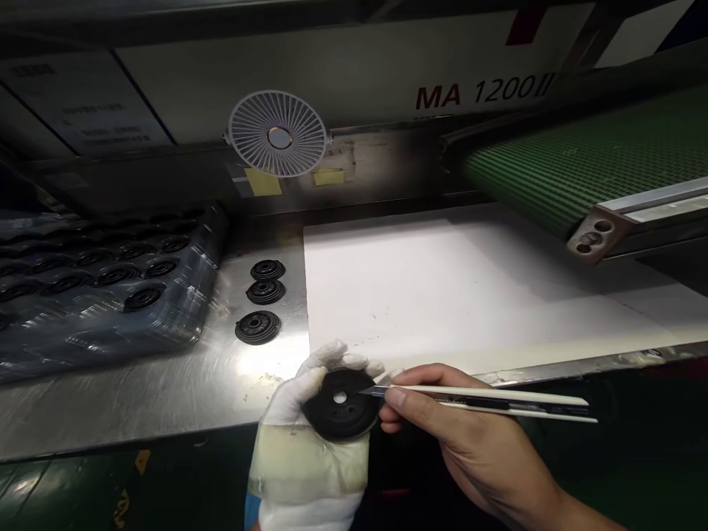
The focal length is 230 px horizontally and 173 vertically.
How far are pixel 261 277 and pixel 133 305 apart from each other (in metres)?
0.183

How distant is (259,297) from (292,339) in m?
0.109

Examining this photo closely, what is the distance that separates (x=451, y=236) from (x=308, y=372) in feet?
1.471

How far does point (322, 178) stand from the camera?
551mm

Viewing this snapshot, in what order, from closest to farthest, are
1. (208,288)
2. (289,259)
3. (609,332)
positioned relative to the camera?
(609,332)
(208,288)
(289,259)

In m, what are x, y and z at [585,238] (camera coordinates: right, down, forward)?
(0.232, -0.035, 0.244)

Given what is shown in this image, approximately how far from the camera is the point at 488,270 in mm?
420

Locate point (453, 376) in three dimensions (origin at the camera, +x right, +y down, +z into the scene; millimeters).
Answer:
(80, 119, 195)

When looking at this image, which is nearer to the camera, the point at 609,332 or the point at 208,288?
the point at 609,332

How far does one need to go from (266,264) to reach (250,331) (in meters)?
0.170

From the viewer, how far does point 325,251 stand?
48.3 cm

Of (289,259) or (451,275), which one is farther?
(289,259)

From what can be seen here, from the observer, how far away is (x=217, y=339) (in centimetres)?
34.0

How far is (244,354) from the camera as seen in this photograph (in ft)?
1.026

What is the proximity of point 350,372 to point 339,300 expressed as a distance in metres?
0.168

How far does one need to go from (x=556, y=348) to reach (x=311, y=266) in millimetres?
391

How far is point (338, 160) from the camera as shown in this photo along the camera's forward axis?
52.7cm

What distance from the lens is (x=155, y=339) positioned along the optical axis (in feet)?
0.955

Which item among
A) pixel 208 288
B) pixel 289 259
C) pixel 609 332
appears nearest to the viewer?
pixel 609 332

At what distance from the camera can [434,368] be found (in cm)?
20.0

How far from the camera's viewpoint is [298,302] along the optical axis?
14.91 inches

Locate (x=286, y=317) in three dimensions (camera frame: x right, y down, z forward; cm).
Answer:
(-10.6, 10.8, 35.9)

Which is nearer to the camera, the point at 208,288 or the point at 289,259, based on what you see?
the point at 208,288
